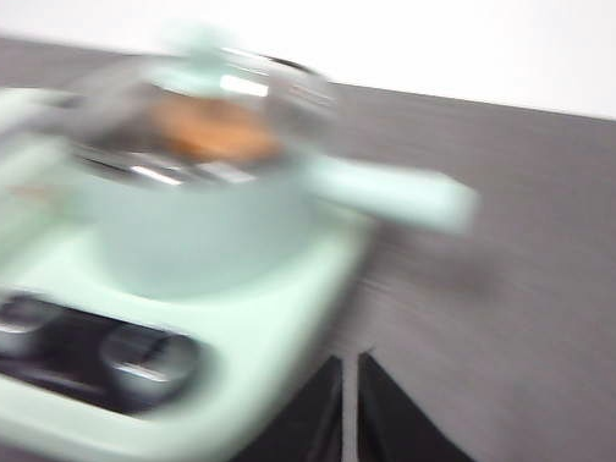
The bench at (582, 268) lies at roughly 42 centimeters from the camera.
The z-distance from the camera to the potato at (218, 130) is 32 centimeters.
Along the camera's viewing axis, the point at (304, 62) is 75 centimeters out.
